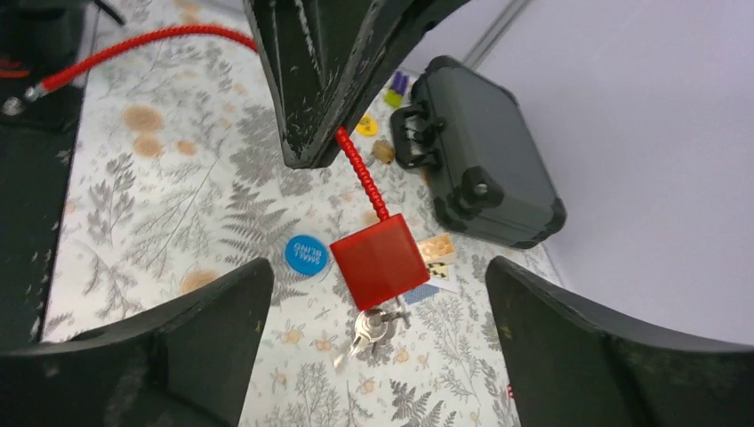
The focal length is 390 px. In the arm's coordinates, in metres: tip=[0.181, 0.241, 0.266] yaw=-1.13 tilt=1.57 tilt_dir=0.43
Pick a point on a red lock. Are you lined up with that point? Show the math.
Red lock: pixel (378, 257)
Spot straight below the gripper: (362, 281)
Error right in the picture ~ 0.003 m
Error up in the picture ~ 0.009 m
Picture right, in the arm's axes = (cos(yaw), sin(yaw)) = (cos(-1.13), sin(-1.13)) = (0.427, -0.904)
Picture up, in the arm's axes = (-sin(yaw), cos(yaw)) = (0.904, 0.427)
Move = error right * picture right + error up * picture up = 0.003 * (0.427, -0.904) + 0.009 * (0.904, 0.427) = (0.009, 0.001) m
New position = tip + move = (0.181, 0.241) + (0.009, 0.001) = (0.190, 0.242) m
Distance to move = sqrt(0.009**2 + 0.001**2) = 0.009 m
Lined up (within 0.02 m)? 0.009 < 0.02, so yes
